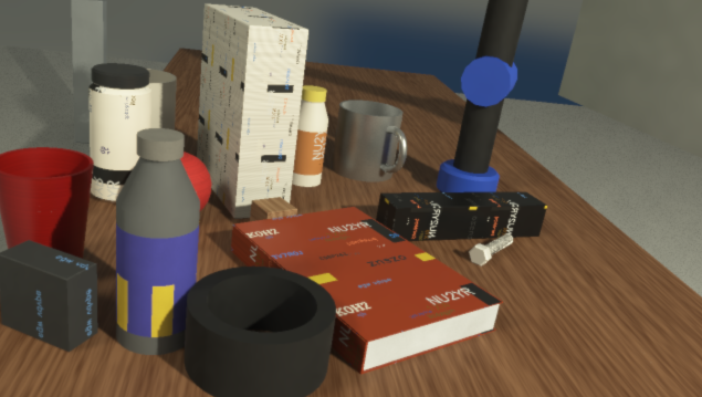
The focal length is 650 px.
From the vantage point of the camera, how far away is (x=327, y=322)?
431 millimetres

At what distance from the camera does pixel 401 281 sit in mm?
544

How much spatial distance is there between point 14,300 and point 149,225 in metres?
0.121

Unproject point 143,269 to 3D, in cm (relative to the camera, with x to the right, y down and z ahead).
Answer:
(-13.7, 4.7, 42.2)

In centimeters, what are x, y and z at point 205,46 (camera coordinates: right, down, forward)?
(-16.8, -17.5, 74.5)

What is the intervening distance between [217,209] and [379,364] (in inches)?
11.81

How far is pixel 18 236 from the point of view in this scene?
1.581 feet

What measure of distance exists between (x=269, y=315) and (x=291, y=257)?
0.077 metres

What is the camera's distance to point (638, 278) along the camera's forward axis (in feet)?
2.250

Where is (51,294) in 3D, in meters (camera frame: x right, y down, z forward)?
(-0.200, 0.064, 0.425)

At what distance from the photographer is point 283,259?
1.807 ft

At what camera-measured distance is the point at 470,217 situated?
2.319 ft

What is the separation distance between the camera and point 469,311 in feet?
1.684

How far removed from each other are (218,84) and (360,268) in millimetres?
283

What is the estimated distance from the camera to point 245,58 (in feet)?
2.044

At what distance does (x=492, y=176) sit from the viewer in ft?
2.717
